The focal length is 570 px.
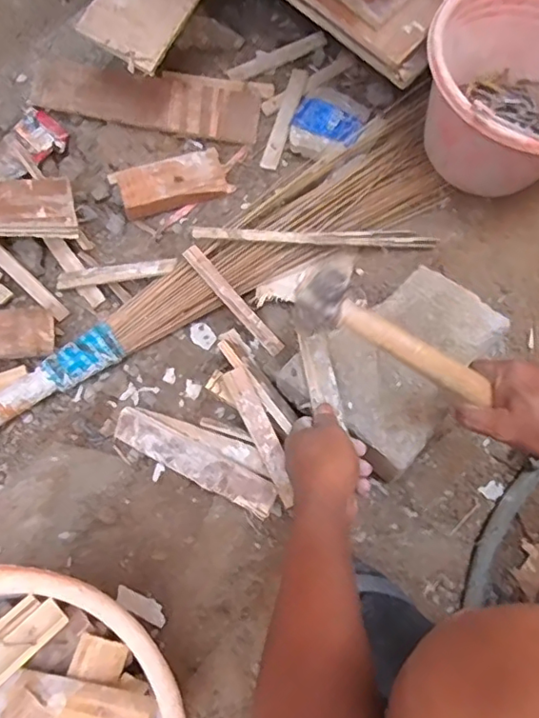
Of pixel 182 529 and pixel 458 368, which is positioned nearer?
pixel 458 368

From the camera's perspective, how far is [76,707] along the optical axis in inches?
16.09

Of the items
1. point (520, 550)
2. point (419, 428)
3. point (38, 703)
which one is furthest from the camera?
point (520, 550)

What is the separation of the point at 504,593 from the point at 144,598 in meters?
0.412

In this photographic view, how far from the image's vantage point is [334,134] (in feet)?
2.635

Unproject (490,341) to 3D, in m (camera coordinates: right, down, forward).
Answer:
(0.240, -0.019, 0.615)

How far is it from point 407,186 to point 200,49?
381 millimetres

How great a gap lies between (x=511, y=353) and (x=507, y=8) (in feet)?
1.439

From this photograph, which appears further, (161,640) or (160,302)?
(160,302)

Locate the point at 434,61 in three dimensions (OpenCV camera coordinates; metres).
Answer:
(0.185, -0.333, 0.635)

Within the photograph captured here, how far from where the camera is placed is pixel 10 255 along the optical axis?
2.361 ft

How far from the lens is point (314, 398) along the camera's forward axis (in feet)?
1.890

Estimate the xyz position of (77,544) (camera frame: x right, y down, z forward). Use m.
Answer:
(-0.209, 0.202, 0.620)

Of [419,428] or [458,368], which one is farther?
[419,428]

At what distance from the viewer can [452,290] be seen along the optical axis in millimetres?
633

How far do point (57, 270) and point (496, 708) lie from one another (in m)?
0.711

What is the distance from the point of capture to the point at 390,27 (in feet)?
2.250

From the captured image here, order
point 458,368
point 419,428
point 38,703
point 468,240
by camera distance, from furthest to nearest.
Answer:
point 468,240 → point 419,428 → point 458,368 → point 38,703

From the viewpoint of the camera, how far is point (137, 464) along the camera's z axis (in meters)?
0.667

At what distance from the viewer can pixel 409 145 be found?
0.795m

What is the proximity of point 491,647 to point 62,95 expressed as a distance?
32.35 inches

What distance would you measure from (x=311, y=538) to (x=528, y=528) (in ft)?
1.354

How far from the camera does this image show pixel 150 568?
2.013 ft
